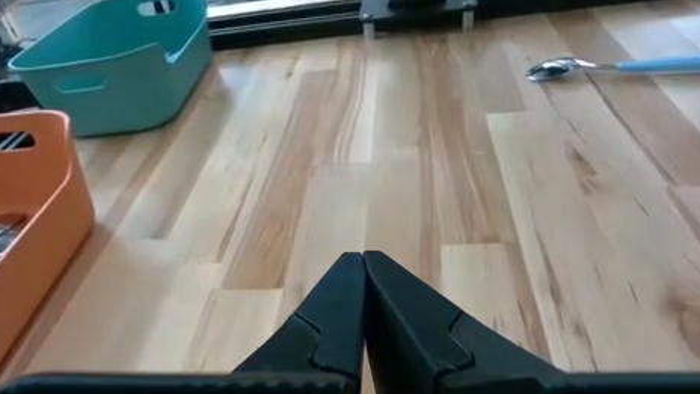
### Which object, the spot at pixel <391, 335> or the spot at pixel <207, 193>, has more distance to the camera?
The spot at pixel <207, 193>

### Which object, the spot at pixel <323, 26> or the spot at pixel <620, 278>, has more distance to the camera?
The spot at pixel <323, 26>

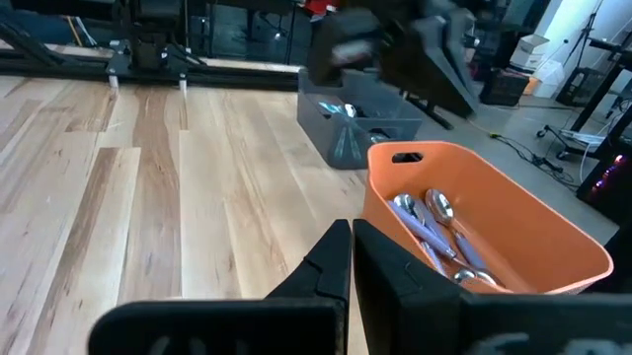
### Which object, the spot at pixel <124, 96> or the spot at pixel <366, 54>, has more distance to the camera?
The spot at pixel <124, 96>

### Which object, the spot at pixel <590, 116> or the spot at pixel <173, 123>, has more distance to the camera?
The spot at pixel <590, 116>

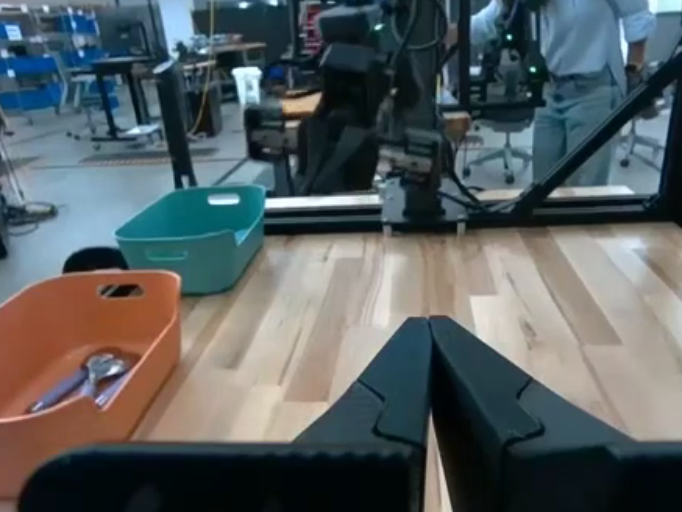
### Which object, the spot at pixel <39, 60> or the spot at pixel <306, 275>, has more distance to the camera?
The spot at pixel <39, 60>

### Which object, the spot at pixel <565, 480> or the spot at pixel <156, 136>, has more distance to the camera?
The spot at pixel <156, 136>

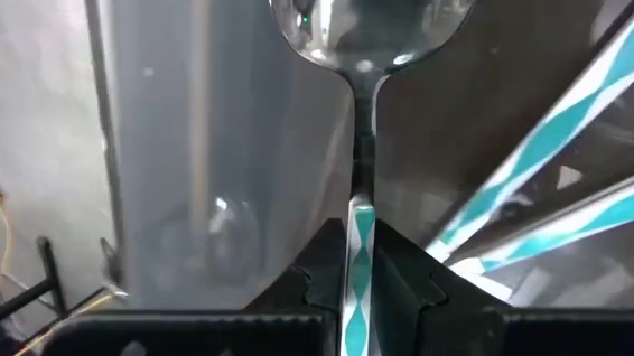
### Which object, the spot at pixel <626, 133> or the spot at pixel <409, 215>, has more distance to the camera?
The spot at pixel <409, 215>

### Which object, the spot at pixel <251, 86> or the spot at pixel <542, 53>, has more distance to the camera?
The spot at pixel <251, 86>

